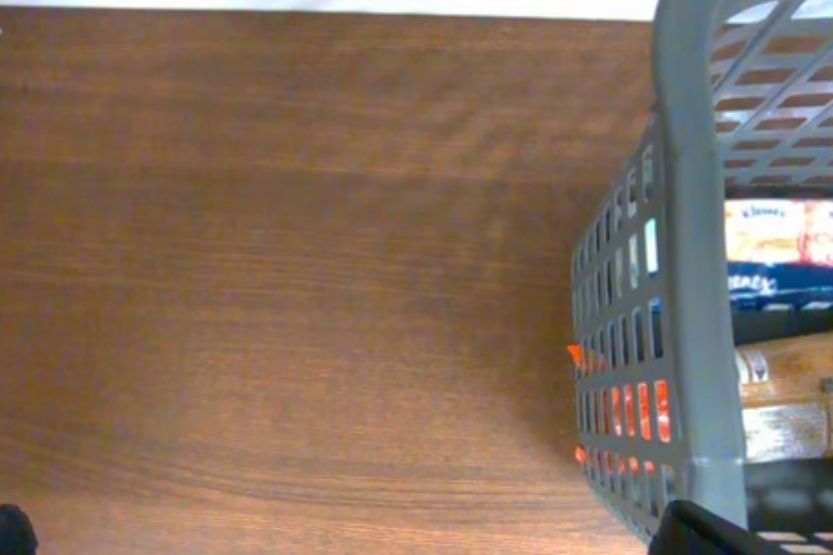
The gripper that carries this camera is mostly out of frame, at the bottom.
Question: Estimate the distance between the camera and the dark grey slotted plastic basket at 782,137. Measure in centimeters.
Answer: 33.6 centimeters or so.

Question: sideways move needed to align with the dark grey slotted plastic basket at 782,137, in centimeters?
Answer: 24.0 centimeters right, approximately.

Question: Say whether I should move up or down, in my camera's view, to point at the dark grey slotted plastic basket at 782,137.
Answer: The answer is up.

